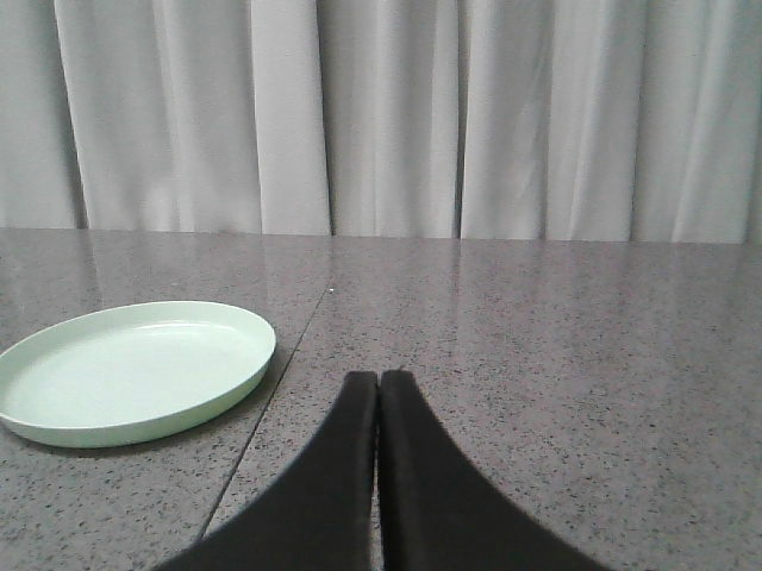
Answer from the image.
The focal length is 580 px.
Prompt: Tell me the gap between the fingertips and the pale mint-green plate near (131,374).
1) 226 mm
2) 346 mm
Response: 2

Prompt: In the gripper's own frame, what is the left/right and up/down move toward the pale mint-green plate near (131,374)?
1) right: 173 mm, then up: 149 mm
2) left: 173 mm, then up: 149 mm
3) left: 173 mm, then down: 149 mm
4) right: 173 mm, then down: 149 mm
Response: 3

